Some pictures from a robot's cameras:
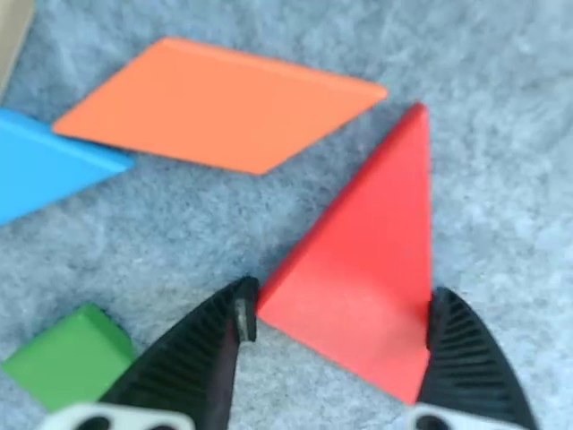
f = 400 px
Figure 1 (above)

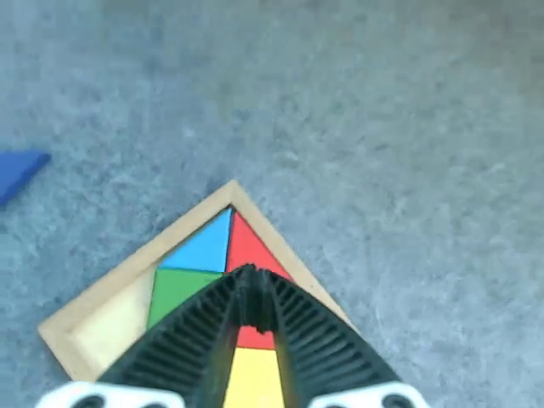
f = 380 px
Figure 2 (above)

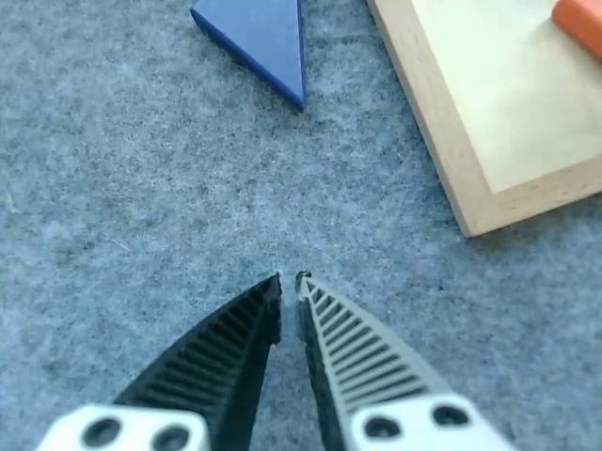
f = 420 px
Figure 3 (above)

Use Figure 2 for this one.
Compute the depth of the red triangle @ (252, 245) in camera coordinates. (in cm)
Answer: 20 centimetres.
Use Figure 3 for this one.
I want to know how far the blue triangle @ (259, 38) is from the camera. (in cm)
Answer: 13 centimetres.
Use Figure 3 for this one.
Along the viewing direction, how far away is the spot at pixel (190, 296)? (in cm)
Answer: 14 centimetres.
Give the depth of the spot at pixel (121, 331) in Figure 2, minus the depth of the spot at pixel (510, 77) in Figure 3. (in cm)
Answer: 7 centimetres.
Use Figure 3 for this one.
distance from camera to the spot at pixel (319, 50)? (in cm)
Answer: 14 centimetres.
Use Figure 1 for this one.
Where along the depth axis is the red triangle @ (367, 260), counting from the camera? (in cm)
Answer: 10 centimetres.
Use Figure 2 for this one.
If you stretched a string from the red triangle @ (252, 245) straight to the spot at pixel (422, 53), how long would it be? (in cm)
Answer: 17 centimetres.
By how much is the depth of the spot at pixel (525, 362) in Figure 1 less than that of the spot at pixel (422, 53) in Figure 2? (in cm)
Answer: 12 centimetres.
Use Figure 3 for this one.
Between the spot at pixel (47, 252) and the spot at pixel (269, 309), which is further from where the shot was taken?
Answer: The spot at pixel (47, 252).
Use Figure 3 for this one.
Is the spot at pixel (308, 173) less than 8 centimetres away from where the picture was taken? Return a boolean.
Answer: False
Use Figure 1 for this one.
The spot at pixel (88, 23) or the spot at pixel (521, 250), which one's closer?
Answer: The spot at pixel (88, 23).
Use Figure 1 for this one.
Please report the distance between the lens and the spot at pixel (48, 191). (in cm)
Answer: 10 centimetres.
